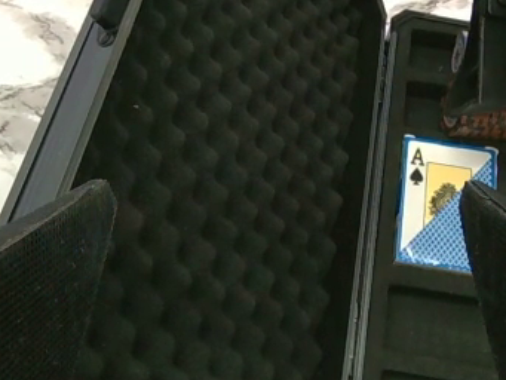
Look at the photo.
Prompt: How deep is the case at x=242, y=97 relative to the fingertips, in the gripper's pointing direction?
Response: Approx. 150 mm.

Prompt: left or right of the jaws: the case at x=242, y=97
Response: Left.

